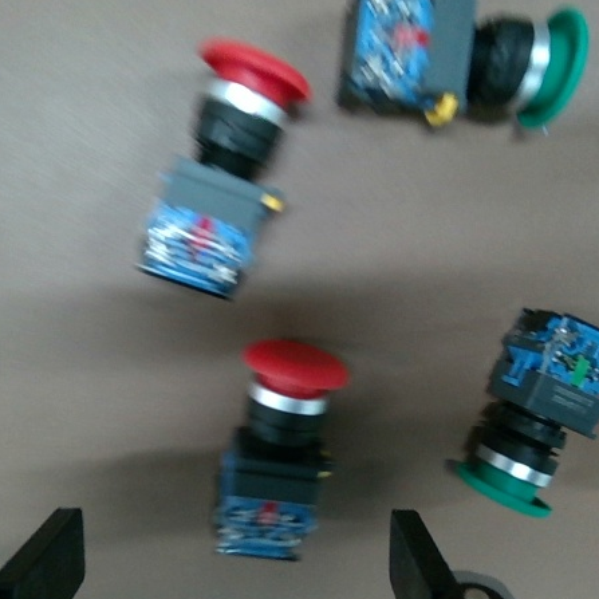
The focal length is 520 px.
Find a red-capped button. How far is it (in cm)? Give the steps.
Location: (237, 63)
Edge pixels: (203, 45), (309, 97)
Apparent size = √((309 − 203)² + (97 − 45)²) = 118 px
True size ≈ 3.7 cm
Distance = focal length × true size / apparent size = 520 × 3.7 / 118 = 16.3 cm
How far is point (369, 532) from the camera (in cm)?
23.1
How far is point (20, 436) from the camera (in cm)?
20.3
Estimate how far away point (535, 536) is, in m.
0.244
